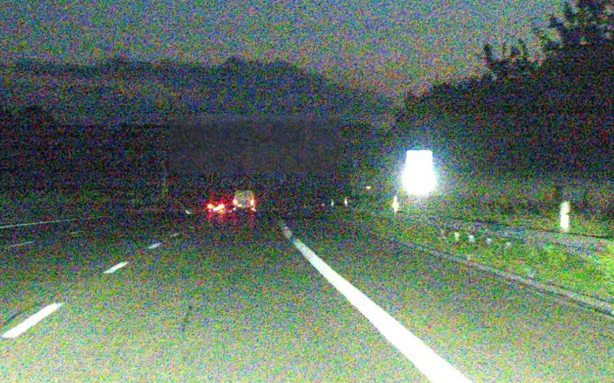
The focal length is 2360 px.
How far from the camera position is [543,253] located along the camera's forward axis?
1654 inches

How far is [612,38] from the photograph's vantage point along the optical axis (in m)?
57.4

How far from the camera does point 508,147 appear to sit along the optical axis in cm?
7679

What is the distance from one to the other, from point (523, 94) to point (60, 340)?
167 feet

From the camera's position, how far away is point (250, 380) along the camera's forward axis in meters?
18.1

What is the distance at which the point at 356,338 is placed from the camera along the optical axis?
23343mm

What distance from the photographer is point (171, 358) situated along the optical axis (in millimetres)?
20352

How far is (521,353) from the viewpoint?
2169 centimetres

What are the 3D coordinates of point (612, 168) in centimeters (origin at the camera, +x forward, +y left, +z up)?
(5310, -684, 52)

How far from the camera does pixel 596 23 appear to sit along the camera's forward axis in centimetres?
5812

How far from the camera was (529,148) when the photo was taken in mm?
70523

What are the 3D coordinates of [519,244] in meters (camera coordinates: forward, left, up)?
(47.96, -4.29, -1.06)

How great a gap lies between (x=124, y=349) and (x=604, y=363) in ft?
14.2

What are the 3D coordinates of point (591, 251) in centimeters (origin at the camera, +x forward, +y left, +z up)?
(3758, -451, -95)
